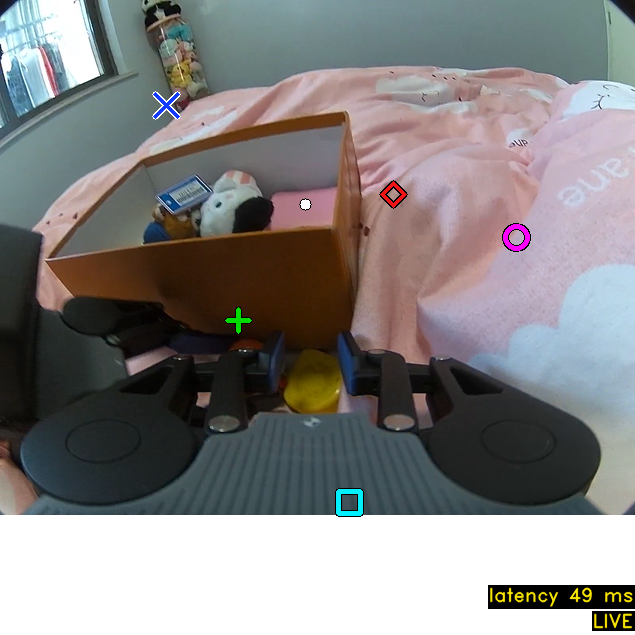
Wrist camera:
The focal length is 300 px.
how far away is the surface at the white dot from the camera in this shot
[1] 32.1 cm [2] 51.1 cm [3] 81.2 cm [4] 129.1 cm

1

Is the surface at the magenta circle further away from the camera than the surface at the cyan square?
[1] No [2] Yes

2

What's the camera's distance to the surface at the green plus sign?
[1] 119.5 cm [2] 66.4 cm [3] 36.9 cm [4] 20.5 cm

4

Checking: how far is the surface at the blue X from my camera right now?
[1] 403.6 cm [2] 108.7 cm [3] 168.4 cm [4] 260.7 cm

3

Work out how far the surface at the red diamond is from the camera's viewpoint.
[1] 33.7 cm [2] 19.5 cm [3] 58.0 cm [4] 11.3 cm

2

